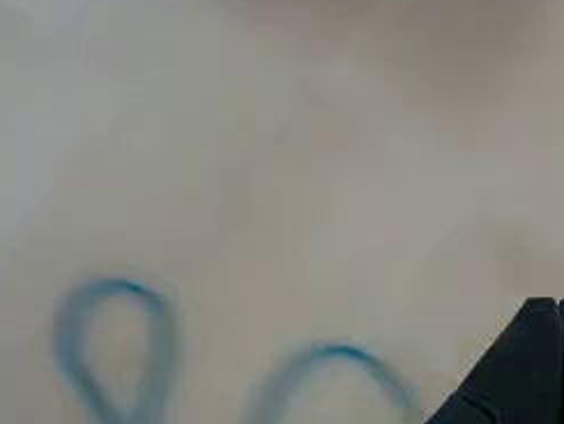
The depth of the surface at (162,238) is 22 cm.
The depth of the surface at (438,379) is 20 cm.
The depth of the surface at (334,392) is 21 cm.
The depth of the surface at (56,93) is 24 cm.
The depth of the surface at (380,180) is 22 cm.
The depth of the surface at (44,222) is 23 cm.
